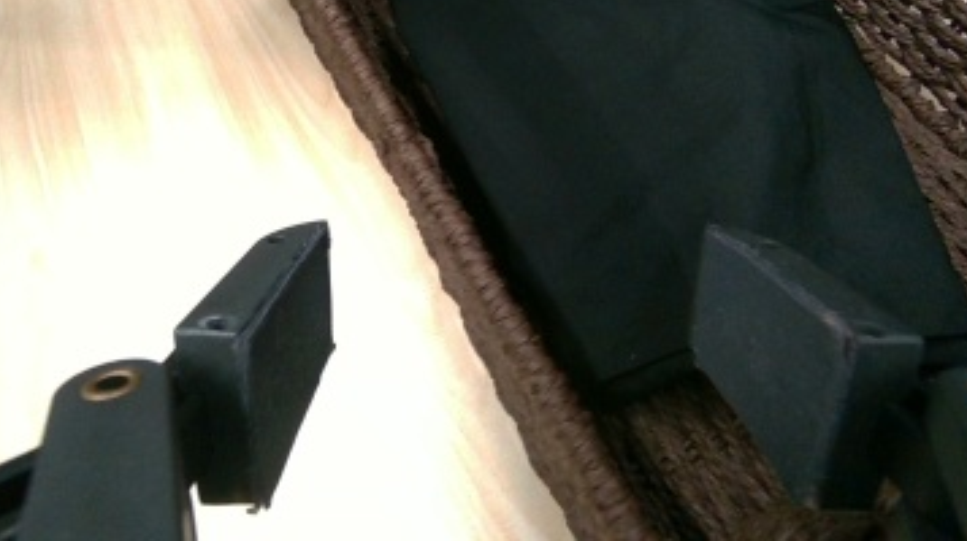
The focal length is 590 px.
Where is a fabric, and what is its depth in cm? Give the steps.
Position in the image: (635, 60)
Opposite edges: (489, 221), (859, 60)
Size in pixels = √((859 - 489)² + (221 - 60)²) = 404 px
Physical size ≈ 18.3 cm
Distance = focal length × physical size / size in pixels = 590 × 18.3 / 404 = 26.7 cm
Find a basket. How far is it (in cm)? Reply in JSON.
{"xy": [656, 472], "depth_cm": 22.2}
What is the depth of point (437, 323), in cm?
26.3
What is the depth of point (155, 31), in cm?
36.4
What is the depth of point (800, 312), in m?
0.073
